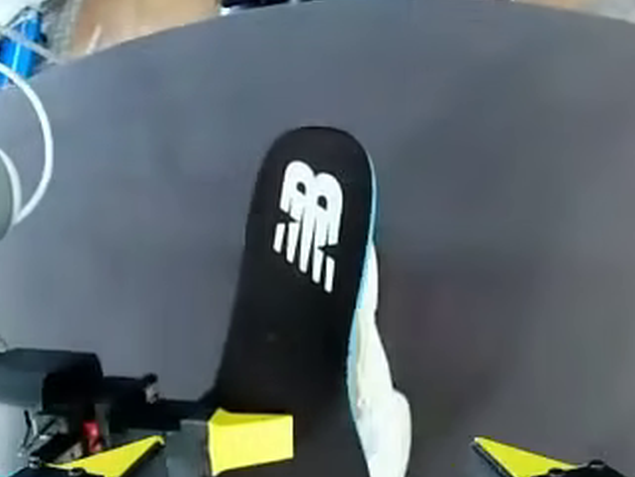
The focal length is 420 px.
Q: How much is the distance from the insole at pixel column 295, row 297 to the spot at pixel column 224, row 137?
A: Just about 34.1 centimetres.
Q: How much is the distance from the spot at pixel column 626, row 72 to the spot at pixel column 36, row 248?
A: Just about 84.4 centimetres.
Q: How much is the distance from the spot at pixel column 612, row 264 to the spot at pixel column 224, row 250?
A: Just about 43.8 centimetres.
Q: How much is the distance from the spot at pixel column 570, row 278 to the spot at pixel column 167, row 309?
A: Just about 46.0 centimetres.
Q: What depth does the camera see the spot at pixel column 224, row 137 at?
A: About 47.8 centimetres from the camera.
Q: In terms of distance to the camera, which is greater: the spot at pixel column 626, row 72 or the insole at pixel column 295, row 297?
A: It's the spot at pixel column 626, row 72.
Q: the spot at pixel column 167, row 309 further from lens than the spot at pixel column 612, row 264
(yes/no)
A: Yes
